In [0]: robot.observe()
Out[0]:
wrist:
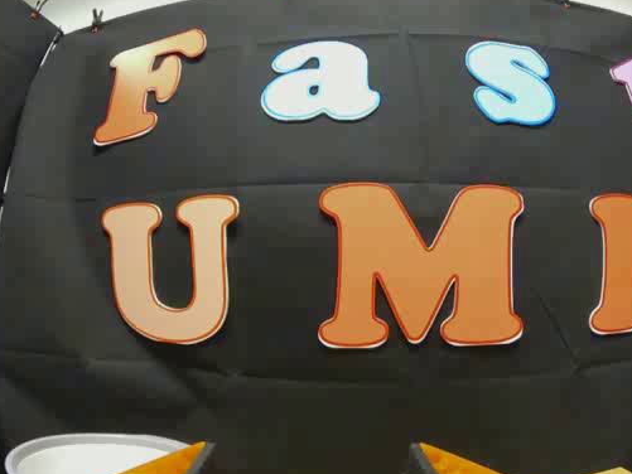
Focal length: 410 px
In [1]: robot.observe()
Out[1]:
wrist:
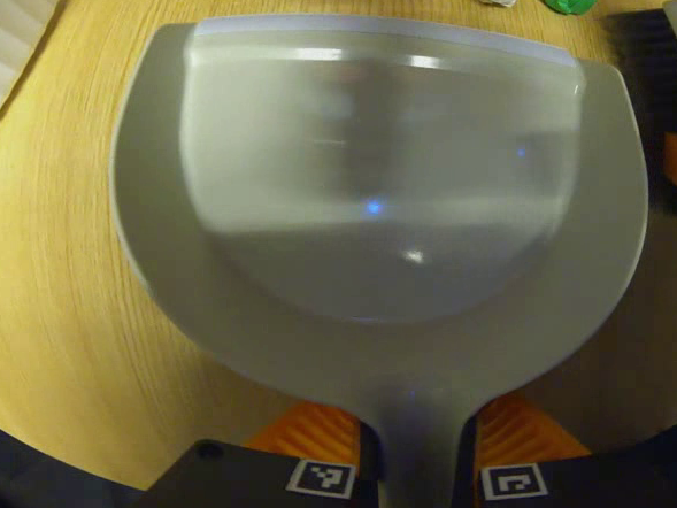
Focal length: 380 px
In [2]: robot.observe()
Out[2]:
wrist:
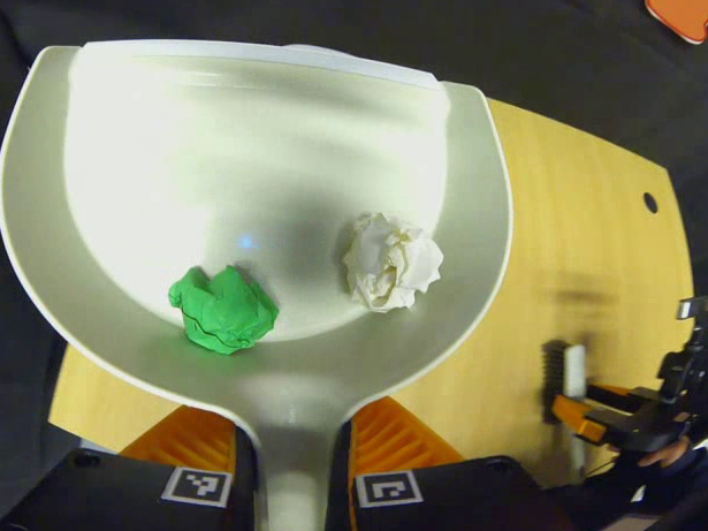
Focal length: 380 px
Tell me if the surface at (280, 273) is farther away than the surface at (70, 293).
yes

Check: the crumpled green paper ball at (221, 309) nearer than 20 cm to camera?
yes

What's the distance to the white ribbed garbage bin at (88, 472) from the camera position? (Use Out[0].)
38.3 cm

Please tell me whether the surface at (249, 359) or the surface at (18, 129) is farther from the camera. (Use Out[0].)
the surface at (18, 129)

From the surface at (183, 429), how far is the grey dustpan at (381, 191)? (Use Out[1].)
16.0 cm

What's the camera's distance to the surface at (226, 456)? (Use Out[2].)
8.1 cm

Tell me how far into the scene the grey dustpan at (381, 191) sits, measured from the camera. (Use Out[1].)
13.4 cm

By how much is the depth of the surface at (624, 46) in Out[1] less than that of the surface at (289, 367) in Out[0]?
54.9 cm

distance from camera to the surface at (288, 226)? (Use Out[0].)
74.9 cm

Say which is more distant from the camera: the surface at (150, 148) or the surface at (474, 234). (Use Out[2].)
the surface at (474, 234)

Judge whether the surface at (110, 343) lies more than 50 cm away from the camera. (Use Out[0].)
yes

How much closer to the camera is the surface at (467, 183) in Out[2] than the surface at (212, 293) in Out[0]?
57.3 cm

